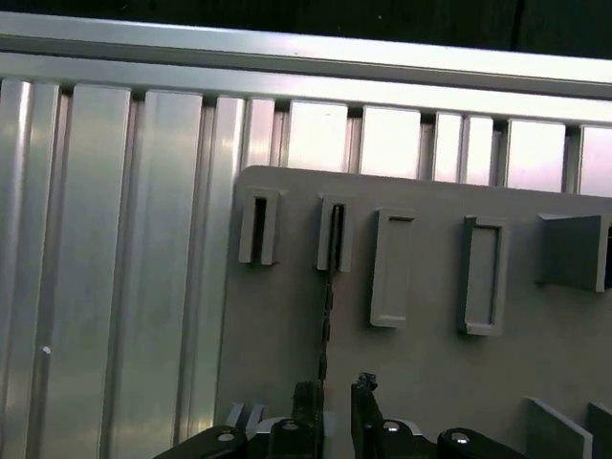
Input: Estimate the distance between the camera and the spot at (x=66, y=267).
(A) 16.0 inches
(B) 8.0 inches
(C) 3.9 inches
Output: B
Input: Please report the distance between the lens and the spot at (x=596, y=361).
(A) 7.7 inches
(B) 4.0 inches
Output: A
Input: Camera distance of the spot at (x=107, y=239)?
(A) 15.1 inches
(B) 4.2 inches
(C) 8.0 inches
Output: C
Input: How far off is the spot at (x=399, y=207) from whoever took this picture?
(A) 7.7 inches
(B) 12.8 inches
Output: A
Input: Say the depth of the spot at (x=507, y=379).
(A) 2.4 inches
(B) 4.3 inches
(C) 7.7 inches
Output: C
Input: In this picture, how far from the camera is the spot at (x=250, y=246)?
(A) 6.8 inches
(B) 12.4 inches
Output: A
Input: quick q: the spot at (x=366, y=282) under 10 inches from the cam?
(A) Yes
(B) No
Output: A
